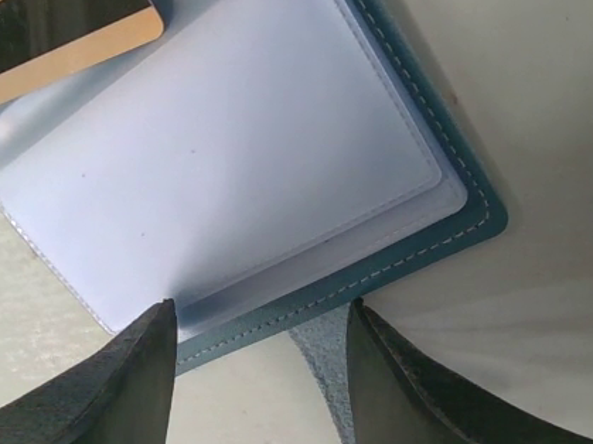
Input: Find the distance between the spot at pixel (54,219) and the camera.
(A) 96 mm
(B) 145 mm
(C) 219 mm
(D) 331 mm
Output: (B) 145 mm
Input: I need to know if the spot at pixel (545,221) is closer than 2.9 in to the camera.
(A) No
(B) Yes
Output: (A) No
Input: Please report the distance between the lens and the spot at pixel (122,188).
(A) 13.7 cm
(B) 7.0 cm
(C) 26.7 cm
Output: (A) 13.7 cm
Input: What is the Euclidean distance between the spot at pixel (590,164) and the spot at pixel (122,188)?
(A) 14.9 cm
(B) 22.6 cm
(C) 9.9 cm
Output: (C) 9.9 cm
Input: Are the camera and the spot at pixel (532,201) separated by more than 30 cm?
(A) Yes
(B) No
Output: (B) No
